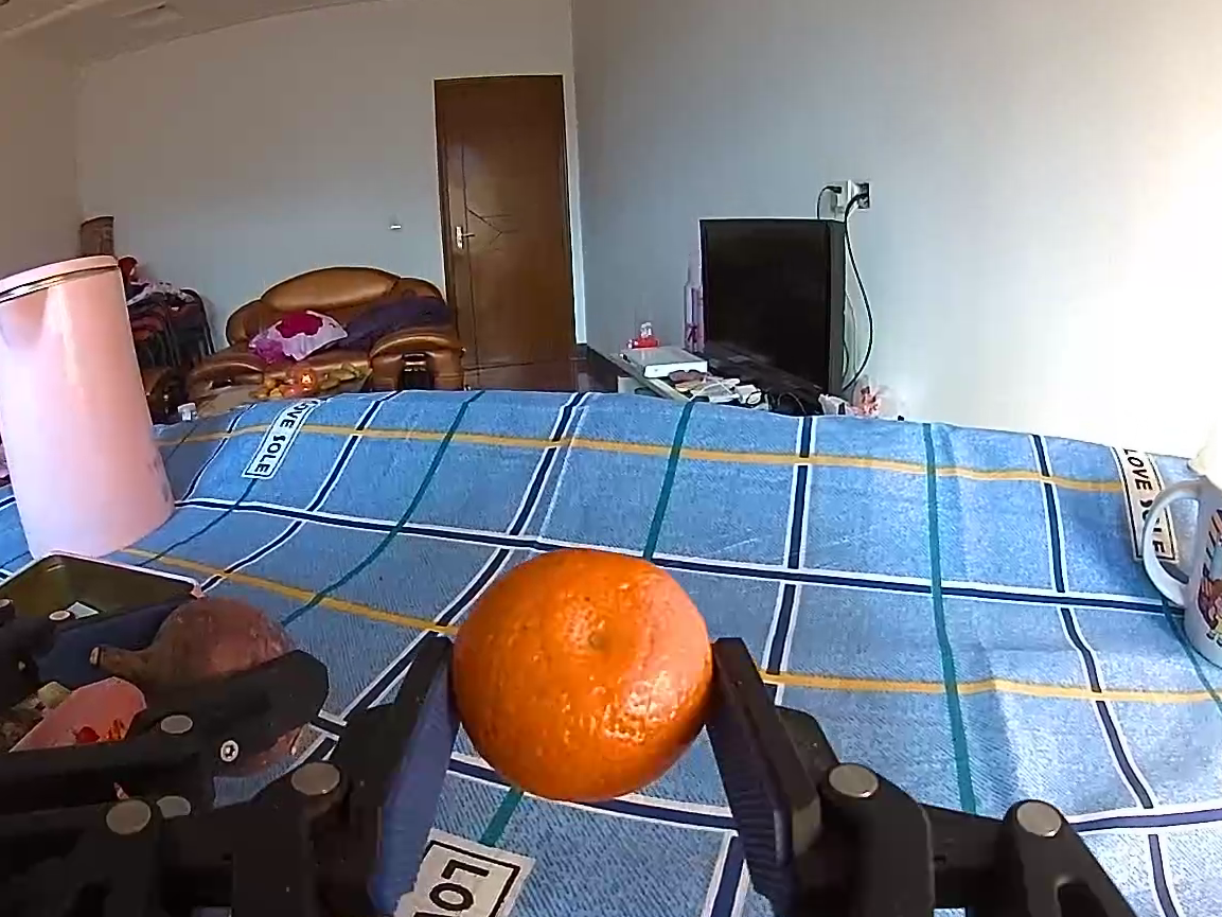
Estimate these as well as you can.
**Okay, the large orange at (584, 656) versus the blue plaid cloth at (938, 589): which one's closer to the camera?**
the large orange

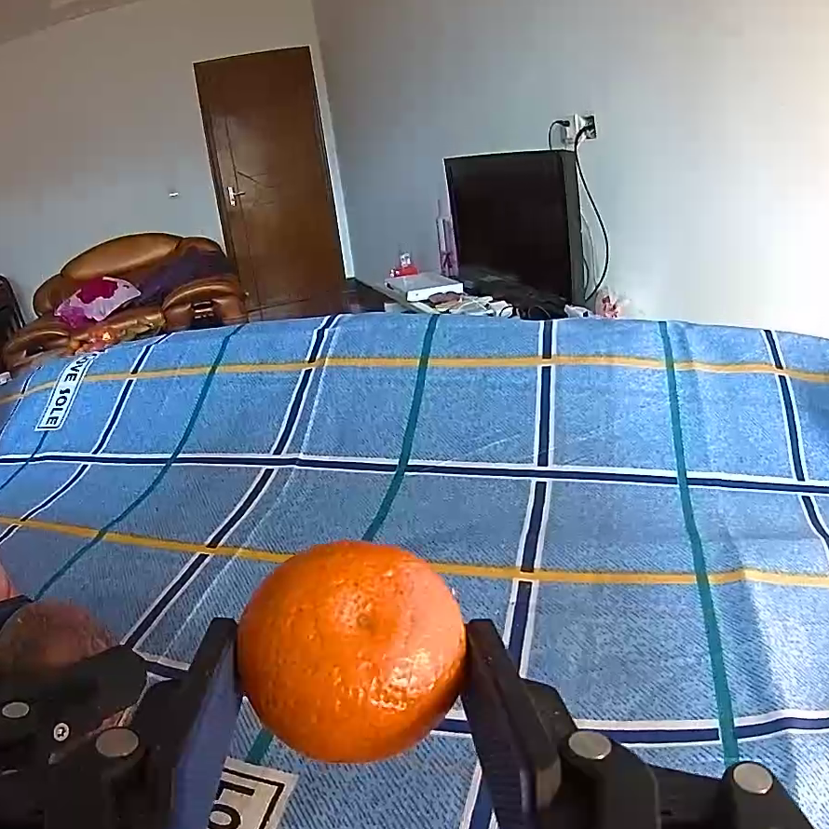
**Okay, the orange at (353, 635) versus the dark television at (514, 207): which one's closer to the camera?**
the orange

